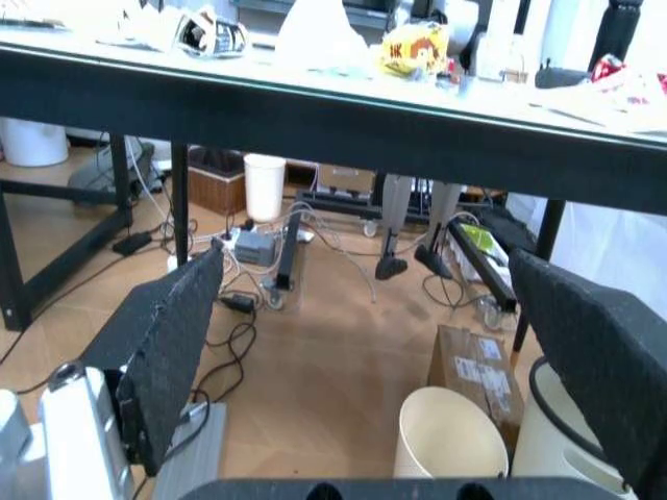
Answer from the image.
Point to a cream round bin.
(448,439)
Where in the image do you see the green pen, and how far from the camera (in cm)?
No green pen in view
